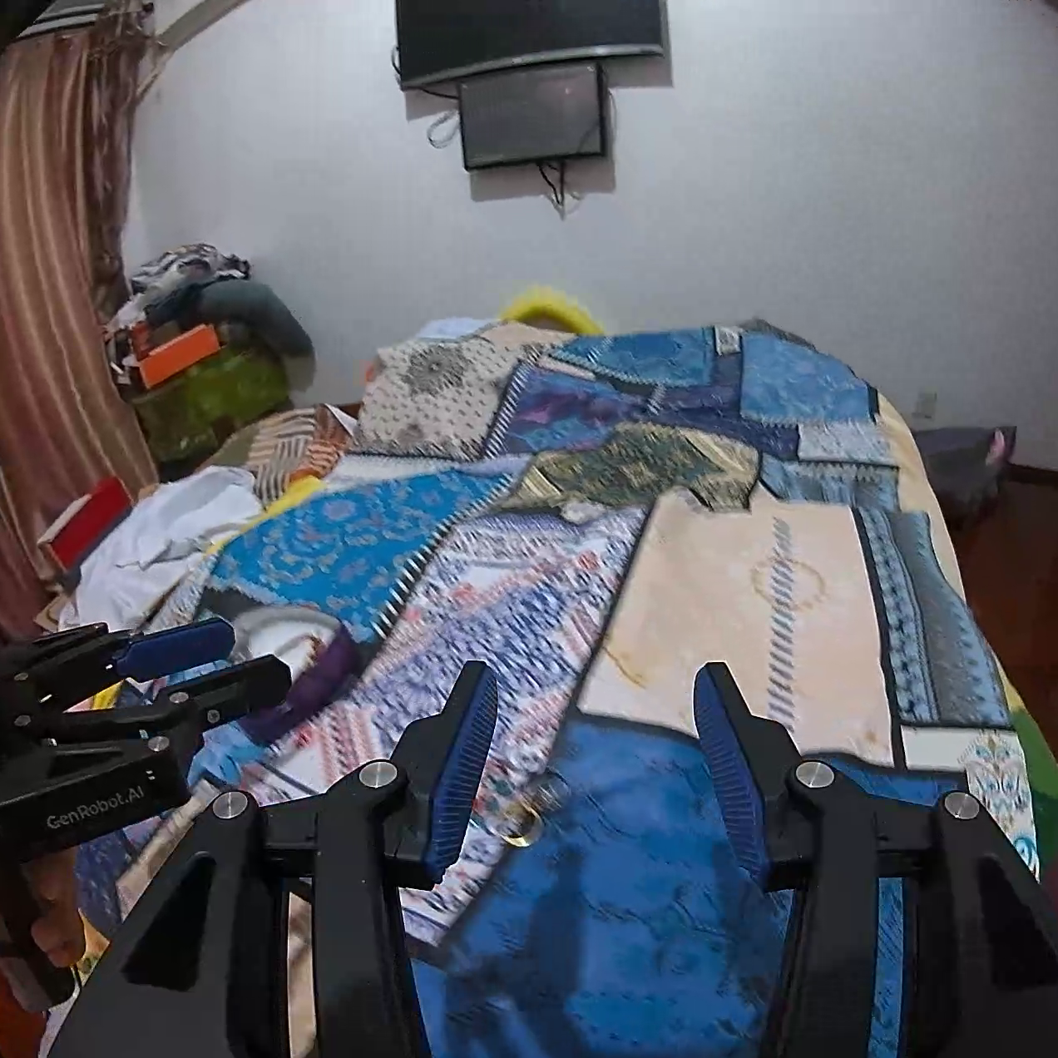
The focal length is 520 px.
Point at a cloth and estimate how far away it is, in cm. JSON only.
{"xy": [640, 463], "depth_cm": 51.7}
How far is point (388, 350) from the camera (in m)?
0.71
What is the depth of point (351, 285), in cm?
142.0
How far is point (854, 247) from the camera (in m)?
1.15
